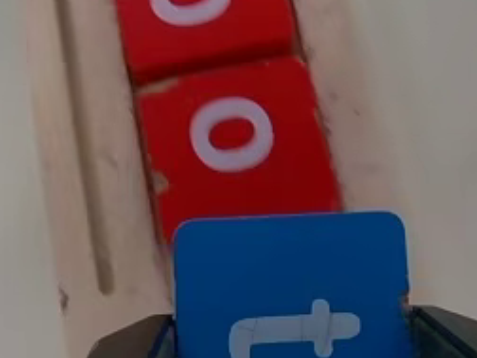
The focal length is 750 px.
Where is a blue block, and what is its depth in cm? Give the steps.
Position in the image: (292, 321)
Edge pixels: (179, 340), (406, 326)
Apparent size = √((406 - 179)² + (340 - 326)²) = 227 px
True size ≈ 3.0 cm
Distance = focal length × true size / apparent size = 750 × 3.0 / 227 = 9.9 cm
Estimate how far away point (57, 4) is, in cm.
14.2
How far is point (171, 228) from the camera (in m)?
0.125
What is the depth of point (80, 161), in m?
0.135
